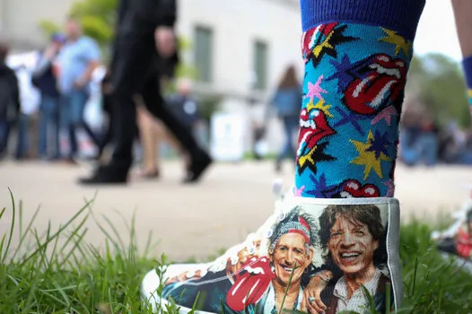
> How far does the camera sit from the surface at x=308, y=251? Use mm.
Roughly 718 mm.
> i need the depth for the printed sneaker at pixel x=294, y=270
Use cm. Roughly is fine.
I'd estimate 72 cm.
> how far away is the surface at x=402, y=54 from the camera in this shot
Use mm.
729 mm or so.
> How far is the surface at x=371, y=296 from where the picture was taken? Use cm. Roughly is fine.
The surface at x=371, y=296 sits about 70 cm away.
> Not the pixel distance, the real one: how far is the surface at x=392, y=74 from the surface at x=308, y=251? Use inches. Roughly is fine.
Straight line: 7 in.
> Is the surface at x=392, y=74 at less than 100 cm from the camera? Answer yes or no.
yes
